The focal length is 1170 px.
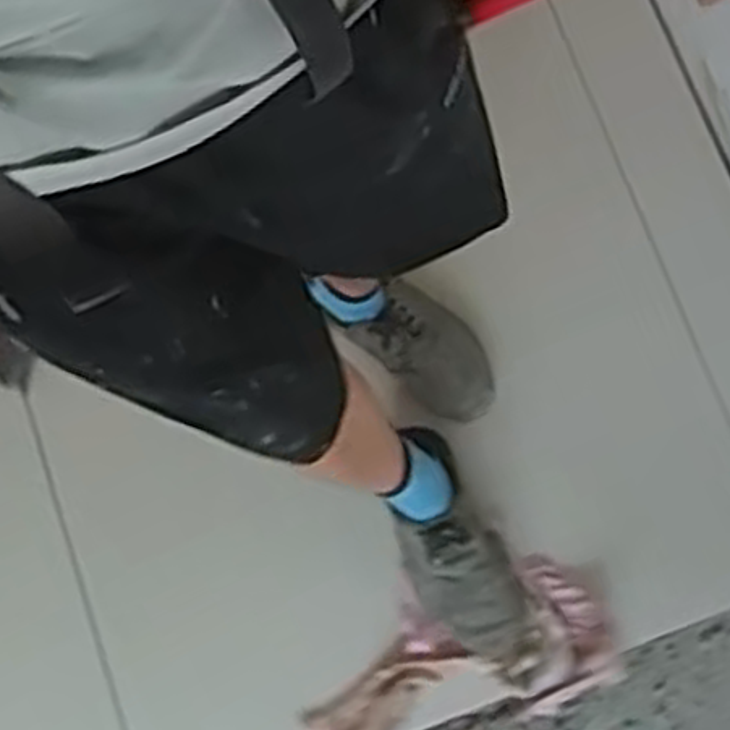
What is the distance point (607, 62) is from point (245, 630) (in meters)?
0.76

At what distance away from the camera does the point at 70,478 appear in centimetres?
134.7

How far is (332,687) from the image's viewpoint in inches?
49.28

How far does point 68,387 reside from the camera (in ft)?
4.48

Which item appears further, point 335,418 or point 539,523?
point 539,523

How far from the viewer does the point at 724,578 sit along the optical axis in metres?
1.18

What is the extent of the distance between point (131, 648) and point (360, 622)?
0.800ft

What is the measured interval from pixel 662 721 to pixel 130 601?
1.943 feet

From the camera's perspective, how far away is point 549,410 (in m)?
1.24

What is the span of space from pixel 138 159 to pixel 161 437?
34.36 inches

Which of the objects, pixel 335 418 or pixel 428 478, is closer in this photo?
pixel 335 418

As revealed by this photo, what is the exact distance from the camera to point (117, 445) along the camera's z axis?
4.465 ft

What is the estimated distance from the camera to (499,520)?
1242 millimetres

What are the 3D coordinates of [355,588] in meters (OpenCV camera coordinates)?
(-0.008, 0.246, 1.292)

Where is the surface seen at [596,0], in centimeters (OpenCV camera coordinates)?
(27.2, -42.5, 135.4)

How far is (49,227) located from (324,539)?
0.90 metres

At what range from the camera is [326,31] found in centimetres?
49.3

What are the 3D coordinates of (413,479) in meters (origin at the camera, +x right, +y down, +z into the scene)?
(0.049, 0.112, 1.142)

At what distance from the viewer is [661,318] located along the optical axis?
126.9 cm

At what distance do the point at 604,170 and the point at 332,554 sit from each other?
0.53 m
